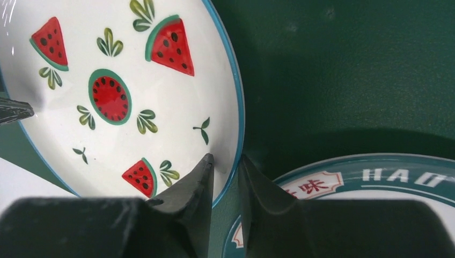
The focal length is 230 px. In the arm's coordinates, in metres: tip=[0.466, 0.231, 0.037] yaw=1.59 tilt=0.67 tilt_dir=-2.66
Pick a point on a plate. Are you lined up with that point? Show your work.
Plate: pixel (120, 68)
Where the gripper would land if lowered vertically: (226, 158)
Gap right in the picture ≈ -0.078 m
Gap up in the picture ≈ 0.056 m
Picture right, in the arm's axes = (cos(yaw), sin(yaw)) = (cos(1.59), sin(1.59)) = (-0.019, 1.000)
Picture up, in the arm's axes = (-sin(yaw), cos(yaw)) = (-1.000, -0.019)
Move = gap right × picture right + gap up × picture up = -0.078 × (-0.019, 1.000) + 0.056 × (-1.000, -0.019) = (-0.055, -0.079) m
Goal = tip + move = (0.466, 0.231) + (-0.055, -0.079) = (0.411, 0.152) m
Length of the move = √((-0.055)² + (-0.079)²) = 0.096 m
Lined up (within 0.02 m)? 0.096 ≥ 0.02, so no
